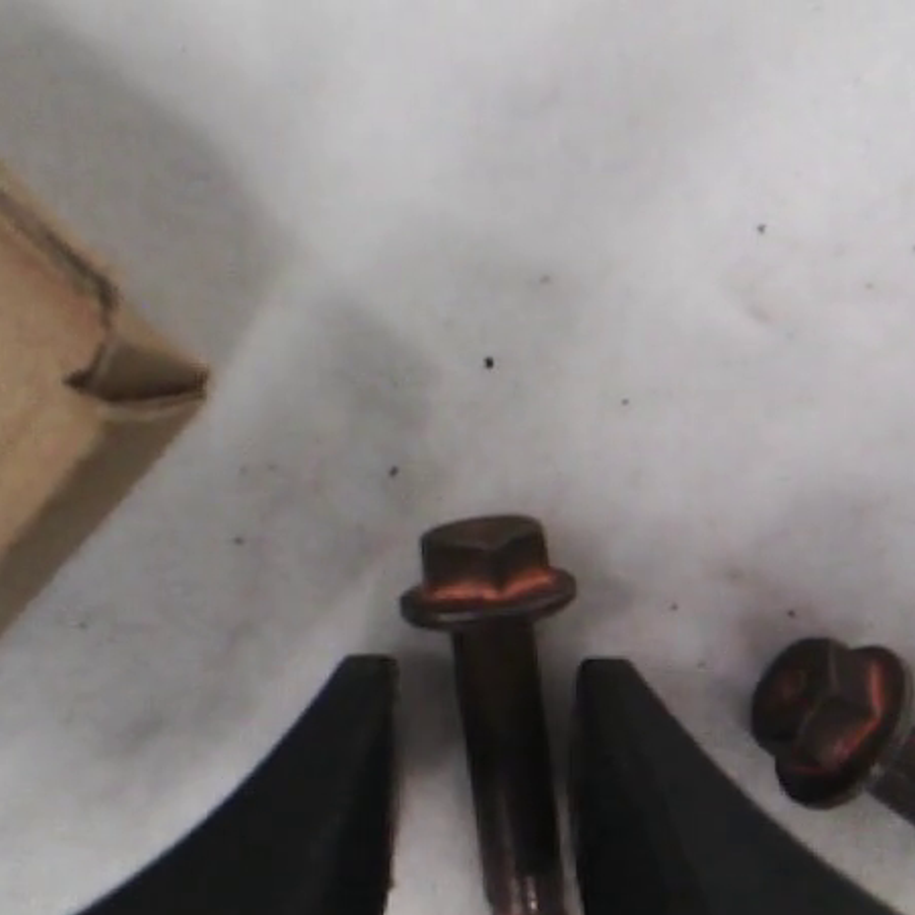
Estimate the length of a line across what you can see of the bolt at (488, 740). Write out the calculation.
True size ≈ 4.6 cm
Opposite edges: (488, 518), (488, 899)
Size in the image = 899 - 518 = 381 px
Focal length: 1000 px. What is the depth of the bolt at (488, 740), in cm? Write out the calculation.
Depth = focal length · true size / size in the image = 1000 · 4.6 / 381 = 12.1 cm
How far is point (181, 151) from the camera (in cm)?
12.6
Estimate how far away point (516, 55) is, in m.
0.12
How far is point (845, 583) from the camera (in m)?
0.13
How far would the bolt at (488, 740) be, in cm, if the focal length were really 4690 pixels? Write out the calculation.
Depth = focal length · true size / size in the image = 4690 · 4.6 / 381 = 56.6 cm
